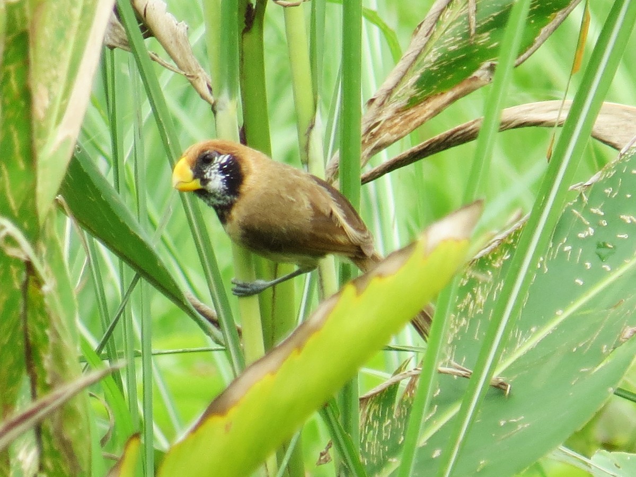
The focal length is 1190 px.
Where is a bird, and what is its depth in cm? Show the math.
Position in the image: (277, 212)
Endpoints: (182, 156), (430, 309)
Size in the image = sqrt((430 - 182)^2 + (309 - 156)^2) = 291 px
Physical size ≈ 15.5 cm
Depth = focal length * physical size / size in the image = 1190 * 15.5 / 291 = 63.4 cm
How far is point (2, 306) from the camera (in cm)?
35.1
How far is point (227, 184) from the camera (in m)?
0.682
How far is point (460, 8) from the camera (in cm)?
49.8
